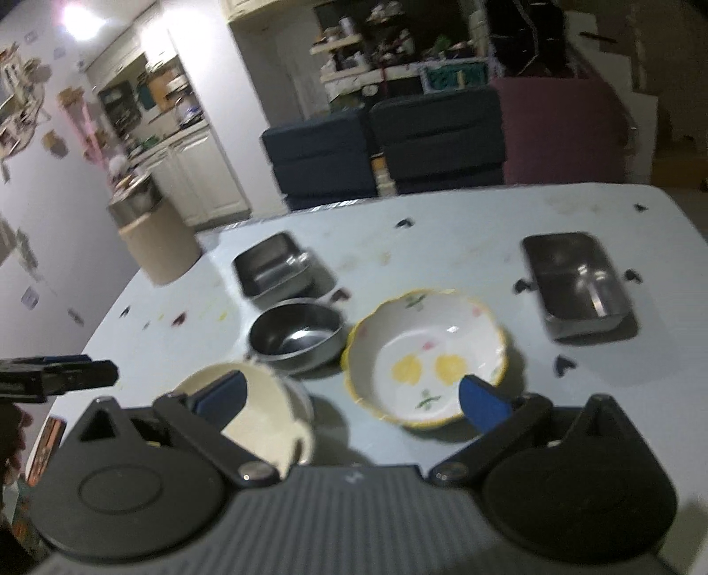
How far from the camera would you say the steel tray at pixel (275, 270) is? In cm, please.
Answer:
Around 52.3 cm.
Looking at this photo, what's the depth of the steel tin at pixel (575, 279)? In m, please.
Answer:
Around 0.338 m.
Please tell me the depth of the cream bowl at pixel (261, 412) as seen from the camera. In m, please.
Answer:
Around 0.316 m.
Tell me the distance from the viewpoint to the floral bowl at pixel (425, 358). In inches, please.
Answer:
Around 12.6 in.
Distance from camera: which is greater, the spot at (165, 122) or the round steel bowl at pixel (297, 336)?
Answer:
The spot at (165, 122).
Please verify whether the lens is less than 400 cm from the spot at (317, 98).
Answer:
Yep.
